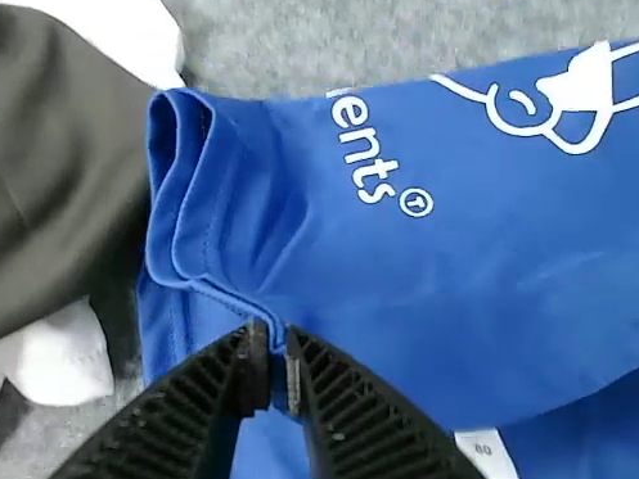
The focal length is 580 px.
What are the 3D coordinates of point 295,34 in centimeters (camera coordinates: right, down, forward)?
(-1.0, -8.7, 24.9)

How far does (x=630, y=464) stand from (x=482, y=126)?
13.2 cm

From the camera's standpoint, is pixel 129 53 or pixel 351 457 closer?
pixel 351 457

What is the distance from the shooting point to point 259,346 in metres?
0.12

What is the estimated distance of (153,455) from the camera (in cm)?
8.8

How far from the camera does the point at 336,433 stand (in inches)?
3.73

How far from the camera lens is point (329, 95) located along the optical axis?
0.24 meters

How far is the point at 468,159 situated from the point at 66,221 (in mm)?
153

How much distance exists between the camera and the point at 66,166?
0.23m

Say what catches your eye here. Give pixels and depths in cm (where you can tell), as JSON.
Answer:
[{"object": "blue shirt", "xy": [478, 253]}, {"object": "white garment", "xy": [41, 355], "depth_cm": 22.8}]

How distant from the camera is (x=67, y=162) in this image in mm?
227

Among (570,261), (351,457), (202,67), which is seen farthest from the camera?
(202,67)

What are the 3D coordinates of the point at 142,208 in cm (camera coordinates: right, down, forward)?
(-7.0, -1.2, 22.8)

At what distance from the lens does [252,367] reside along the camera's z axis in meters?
0.12

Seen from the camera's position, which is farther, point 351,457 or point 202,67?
point 202,67

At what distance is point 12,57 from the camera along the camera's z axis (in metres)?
0.23

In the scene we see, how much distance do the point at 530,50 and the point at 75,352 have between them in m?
0.22

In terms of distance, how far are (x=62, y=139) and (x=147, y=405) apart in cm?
16.4
